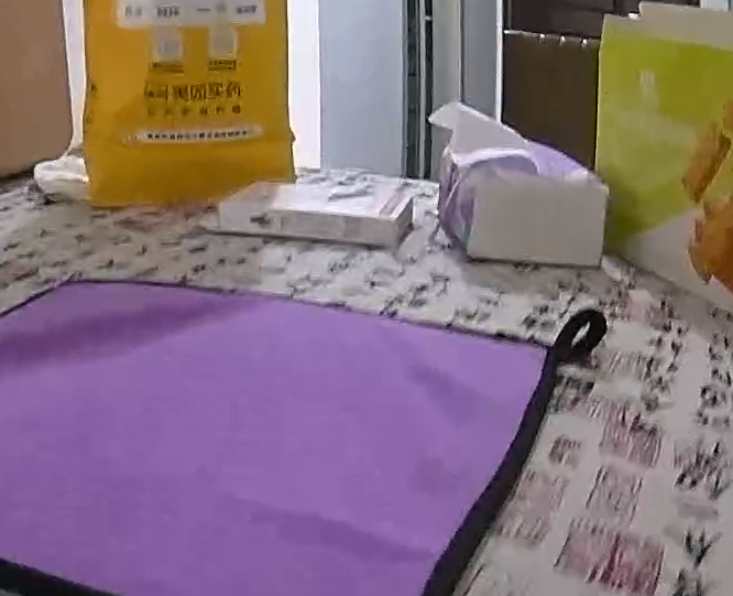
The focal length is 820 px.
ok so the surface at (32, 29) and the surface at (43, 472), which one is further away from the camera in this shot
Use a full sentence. Seen from the camera, of the surface at (32, 29) and the surface at (43, 472) the further one is the surface at (32, 29).
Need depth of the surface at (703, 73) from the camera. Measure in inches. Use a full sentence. The scene depth at the surface at (703, 73) is 19.7 in.
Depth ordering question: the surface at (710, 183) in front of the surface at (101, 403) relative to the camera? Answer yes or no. No
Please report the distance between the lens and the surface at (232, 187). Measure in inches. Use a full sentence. The range from the camera to the surface at (232, 187) is 28.1 in.
